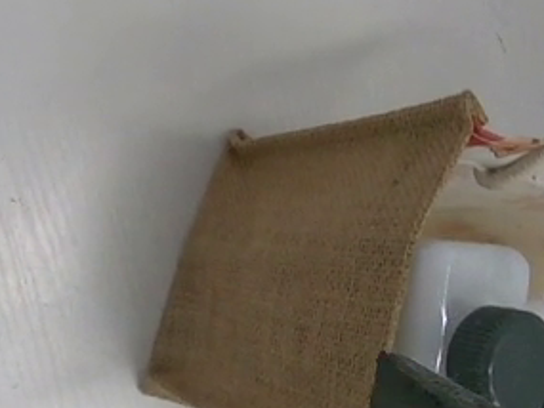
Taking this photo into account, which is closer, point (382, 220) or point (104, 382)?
point (382, 220)

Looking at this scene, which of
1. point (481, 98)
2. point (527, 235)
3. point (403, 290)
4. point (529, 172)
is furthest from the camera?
point (481, 98)

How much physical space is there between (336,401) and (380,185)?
0.08 metres

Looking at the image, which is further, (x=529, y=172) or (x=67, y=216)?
(x=67, y=216)

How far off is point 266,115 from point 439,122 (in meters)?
0.14

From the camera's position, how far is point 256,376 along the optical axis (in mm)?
304

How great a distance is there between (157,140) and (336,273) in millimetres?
130

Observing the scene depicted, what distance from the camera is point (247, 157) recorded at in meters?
0.37

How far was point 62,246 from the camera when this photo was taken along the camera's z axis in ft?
1.10

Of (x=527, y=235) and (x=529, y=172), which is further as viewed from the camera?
(x=527, y=235)

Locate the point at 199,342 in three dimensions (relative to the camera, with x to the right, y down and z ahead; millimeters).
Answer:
(-34, 65, 346)

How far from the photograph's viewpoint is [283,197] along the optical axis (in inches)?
12.96

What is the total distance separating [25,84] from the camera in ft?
1.07

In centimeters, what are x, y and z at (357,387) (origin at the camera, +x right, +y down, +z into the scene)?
(2.8, 6.1, 25.2)

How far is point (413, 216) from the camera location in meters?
0.26

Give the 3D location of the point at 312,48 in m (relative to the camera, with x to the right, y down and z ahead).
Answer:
(0.020, -0.082, 0.415)

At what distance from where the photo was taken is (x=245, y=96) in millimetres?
392

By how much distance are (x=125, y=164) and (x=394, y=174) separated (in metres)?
0.14

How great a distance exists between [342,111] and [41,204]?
17.8cm

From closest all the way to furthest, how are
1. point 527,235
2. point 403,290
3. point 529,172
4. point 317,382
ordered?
point 403,290
point 317,382
point 529,172
point 527,235

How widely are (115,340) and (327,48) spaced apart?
0.19 meters

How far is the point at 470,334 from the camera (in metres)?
0.24

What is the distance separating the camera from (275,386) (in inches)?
11.48
